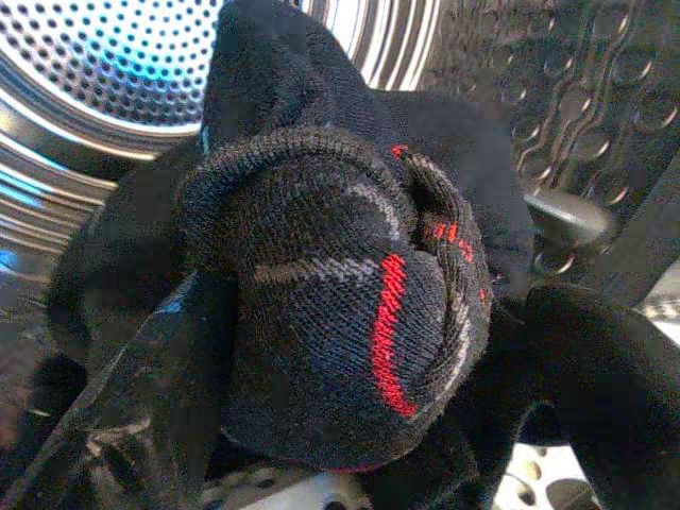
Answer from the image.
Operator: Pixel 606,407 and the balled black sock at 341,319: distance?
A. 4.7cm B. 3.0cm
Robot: A
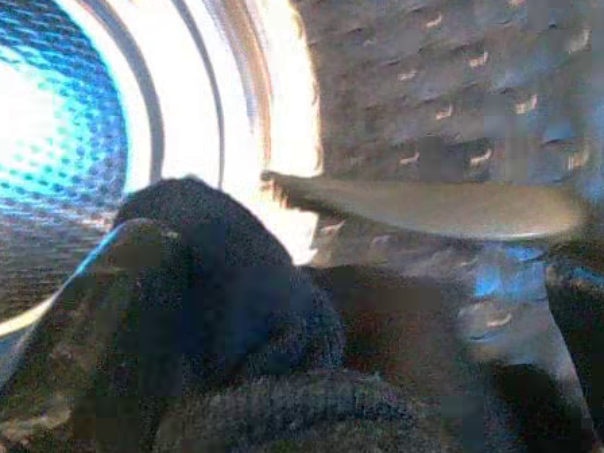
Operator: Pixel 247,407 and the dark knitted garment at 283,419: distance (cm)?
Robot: 0.6cm
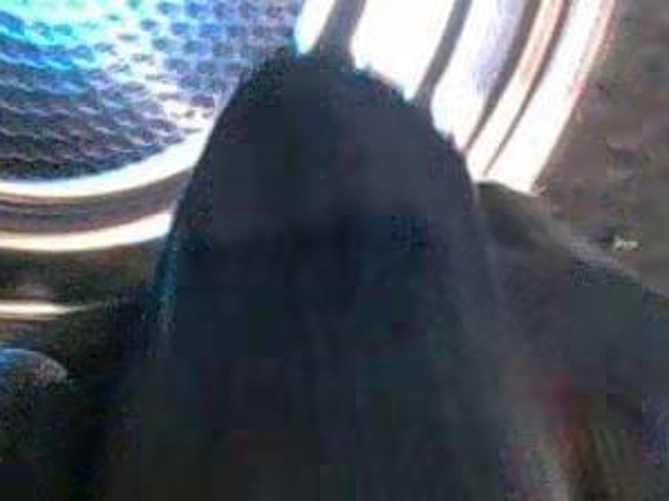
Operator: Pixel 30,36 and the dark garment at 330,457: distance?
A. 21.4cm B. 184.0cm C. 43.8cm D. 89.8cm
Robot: C
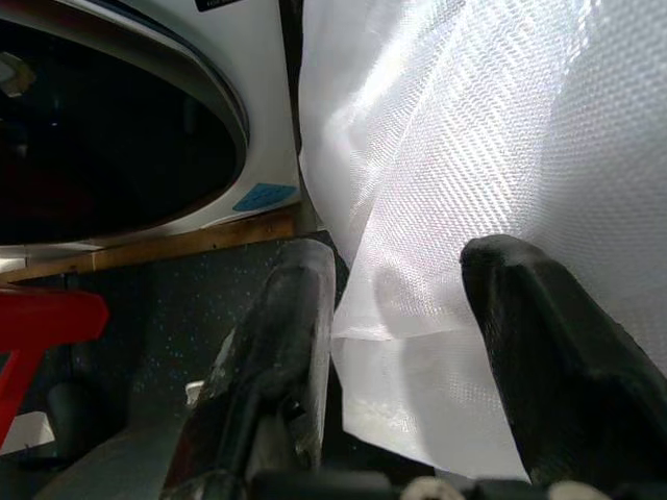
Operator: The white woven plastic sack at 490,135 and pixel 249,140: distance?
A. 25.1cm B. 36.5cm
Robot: B
